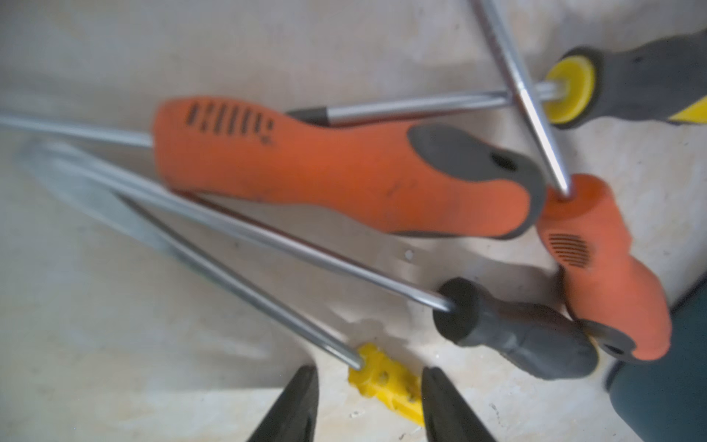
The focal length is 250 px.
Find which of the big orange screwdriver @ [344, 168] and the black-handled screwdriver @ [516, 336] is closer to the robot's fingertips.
The black-handled screwdriver
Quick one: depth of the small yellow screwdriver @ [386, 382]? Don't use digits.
Ninety-one millimetres
